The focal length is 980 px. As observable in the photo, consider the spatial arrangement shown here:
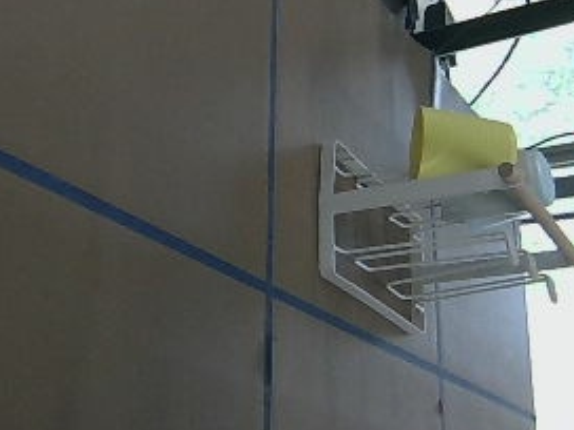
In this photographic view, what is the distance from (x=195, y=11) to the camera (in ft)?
2.148

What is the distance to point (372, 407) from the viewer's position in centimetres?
83.1

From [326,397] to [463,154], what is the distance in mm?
253

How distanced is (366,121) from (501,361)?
1.292ft

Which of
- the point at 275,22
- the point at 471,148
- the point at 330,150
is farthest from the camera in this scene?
the point at 471,148

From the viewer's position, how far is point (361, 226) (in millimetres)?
856

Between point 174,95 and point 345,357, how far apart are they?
0.284 meters

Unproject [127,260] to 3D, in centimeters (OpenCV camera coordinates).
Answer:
(-9.1, 2.6, 56.0)

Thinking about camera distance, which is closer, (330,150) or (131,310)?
(131,310)

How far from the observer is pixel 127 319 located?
554 mm

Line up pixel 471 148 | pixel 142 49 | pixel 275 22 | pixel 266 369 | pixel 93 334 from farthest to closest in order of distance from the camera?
pixel 471 148 → pixel 275 22 → pixel 266 369 → pixel 142 49 → pixel 93 334

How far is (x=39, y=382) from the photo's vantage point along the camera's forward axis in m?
0.485

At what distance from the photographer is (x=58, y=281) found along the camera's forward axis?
505 mm

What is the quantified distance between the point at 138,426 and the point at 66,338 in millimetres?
77

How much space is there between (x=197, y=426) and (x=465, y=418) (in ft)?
1.574

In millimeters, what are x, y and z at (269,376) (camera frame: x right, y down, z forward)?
(-13, 111, 687)

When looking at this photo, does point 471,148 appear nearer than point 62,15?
No

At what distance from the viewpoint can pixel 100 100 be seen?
553mm

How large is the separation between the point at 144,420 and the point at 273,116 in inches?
10.62

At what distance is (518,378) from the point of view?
119.0 cm

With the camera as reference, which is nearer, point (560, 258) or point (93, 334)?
point (93, 334)

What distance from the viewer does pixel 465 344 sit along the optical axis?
3.433ft

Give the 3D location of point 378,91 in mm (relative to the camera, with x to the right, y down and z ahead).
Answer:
(84, -115, 924)
